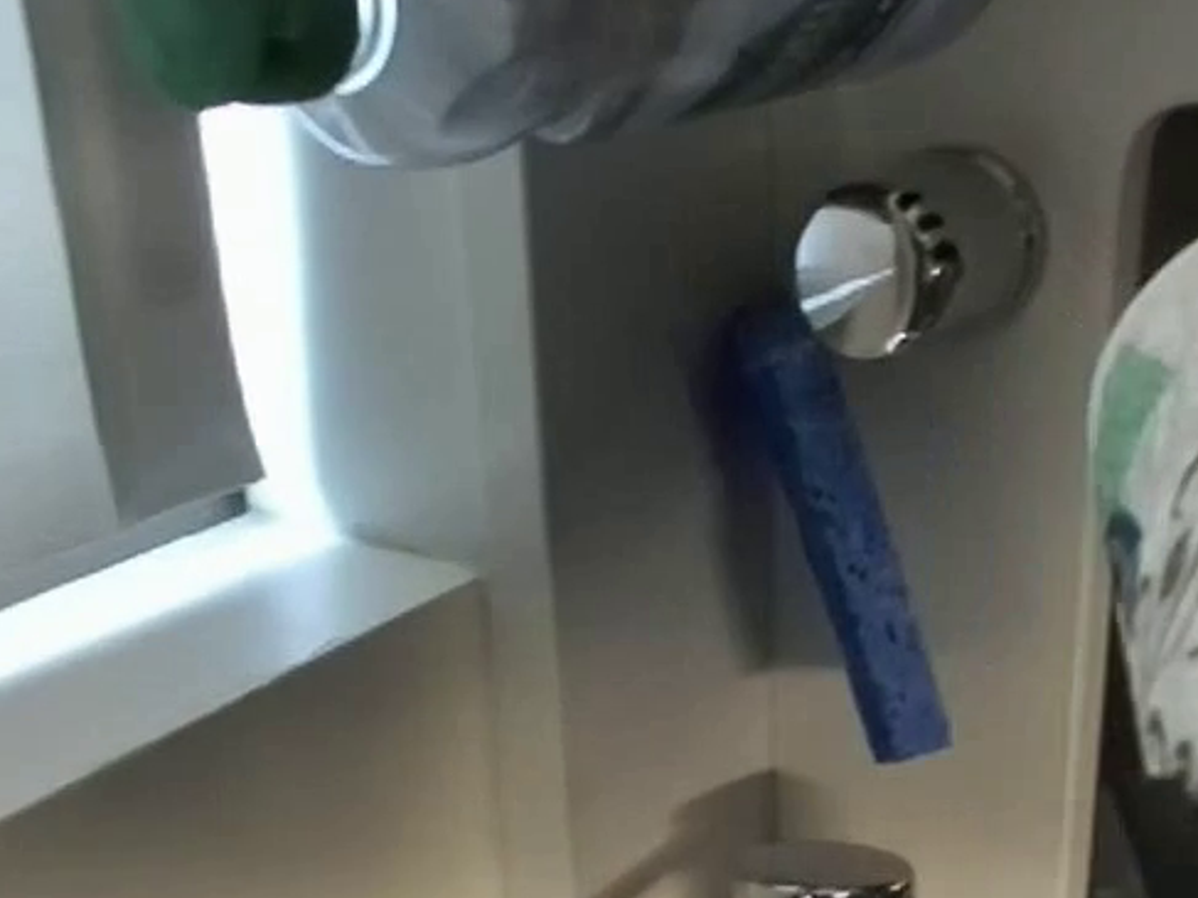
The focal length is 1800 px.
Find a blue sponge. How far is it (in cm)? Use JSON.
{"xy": [785, 397], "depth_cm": 43.0}
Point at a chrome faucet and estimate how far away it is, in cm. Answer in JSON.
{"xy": [817, 894], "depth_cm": 46.7}
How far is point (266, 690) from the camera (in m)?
0.397
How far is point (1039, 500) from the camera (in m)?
0.483
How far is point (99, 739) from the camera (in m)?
0.375
